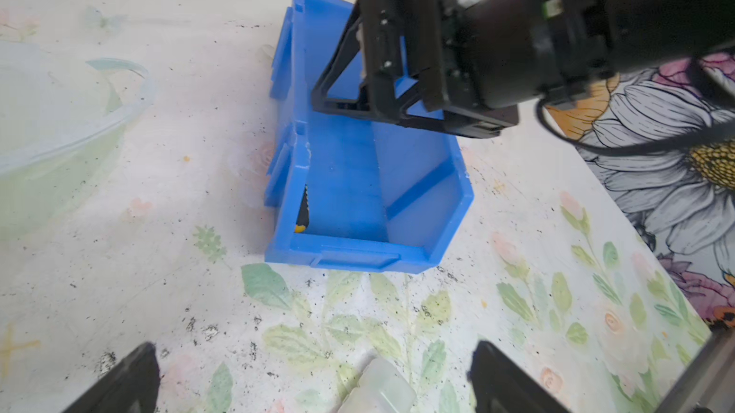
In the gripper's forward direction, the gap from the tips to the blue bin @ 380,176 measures 272 mm.
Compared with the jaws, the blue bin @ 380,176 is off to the right.
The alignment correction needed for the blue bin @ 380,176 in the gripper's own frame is 69 mm to the right and 72 mm down.
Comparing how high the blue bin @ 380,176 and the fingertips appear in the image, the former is higher.
